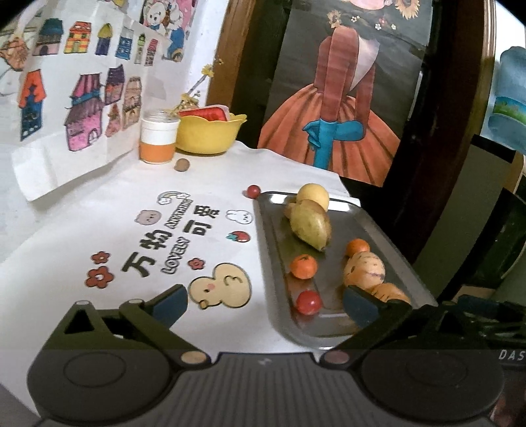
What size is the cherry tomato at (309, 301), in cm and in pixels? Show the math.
True span ~ 2.4 cm
Edge pixels: (309, 290), (309, 315)
Span in pixels = 315 - 290 = 25 px
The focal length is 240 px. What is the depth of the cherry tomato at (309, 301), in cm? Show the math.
Distance = focal length * true span / span in pixels = 240 * 2.4 / 25 = 23.0 cm
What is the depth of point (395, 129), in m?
0.886
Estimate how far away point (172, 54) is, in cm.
44.6
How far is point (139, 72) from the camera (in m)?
0.353
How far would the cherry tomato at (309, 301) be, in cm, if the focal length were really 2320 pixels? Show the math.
Distance = focal length * true span / span in pixels = 2320 * 2.4 / 25 = 222.7 cm
